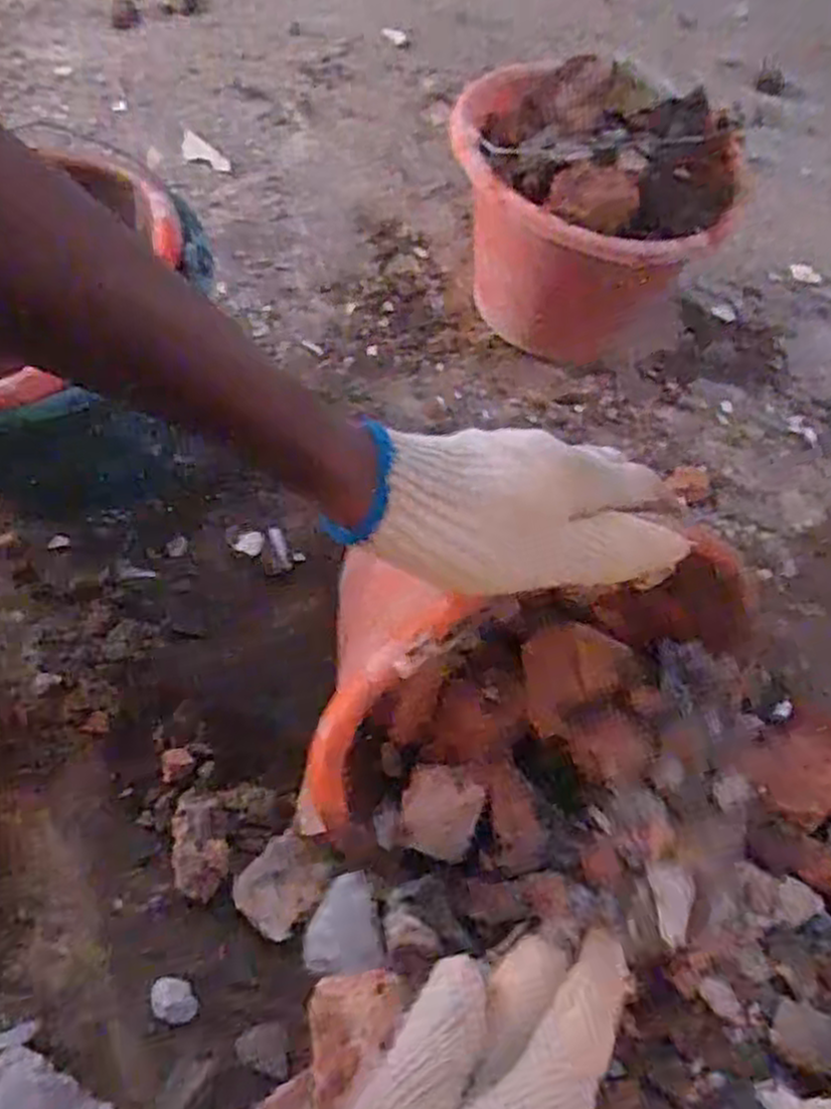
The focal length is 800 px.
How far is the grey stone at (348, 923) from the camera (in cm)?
43.7
